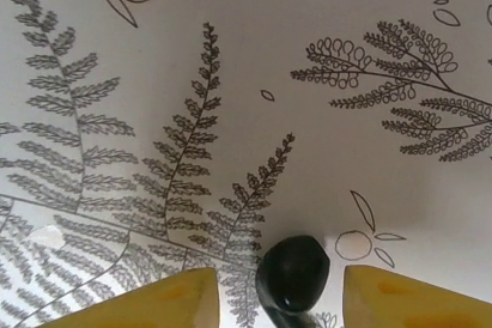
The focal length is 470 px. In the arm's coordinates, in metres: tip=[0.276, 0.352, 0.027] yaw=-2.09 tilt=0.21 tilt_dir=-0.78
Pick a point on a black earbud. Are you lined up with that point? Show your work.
Black earbud: at (292, 272)
Spot straight below the gripper: (280, 272)
Gap right in the image: about 0.004 m
Gap up in the image: about 0.000 m
Image right, in the arm's axes = (cos(yaw), sin(yaw)) = (cos(-2.09), sin(-2.09)) = (-0.496, -0.868)
Image up, in the arm's axes = (-sin(yaw), cos(yaw)) = (0.868, -0.496)
Move = gap right * image right + gap up * image up = 0.004 * (-0.496, -0.868) + 0.000 * (0.868, -0.496) = (-0.002, -0.003) m
New position = tip + move = (0.276, 0.352) + (-0.002, -0.003) = (0.274, 0.349) m
Length of the move = sqrt((-0.002)^2 + (-0.003)^2) = 0.004 m
Lined up (within 0.02 m)? 0.004 < 0.02, so yes
